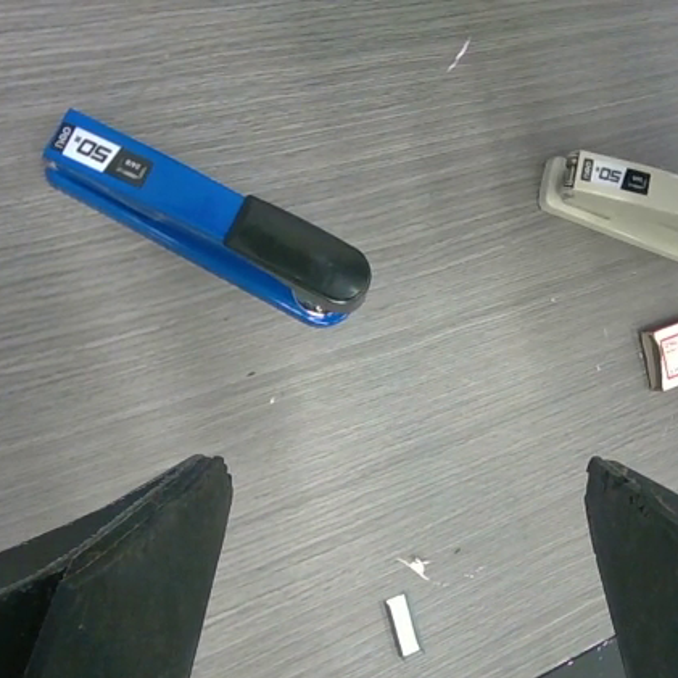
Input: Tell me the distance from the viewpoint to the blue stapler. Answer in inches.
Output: 11 in
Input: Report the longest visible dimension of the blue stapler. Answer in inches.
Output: 6 in
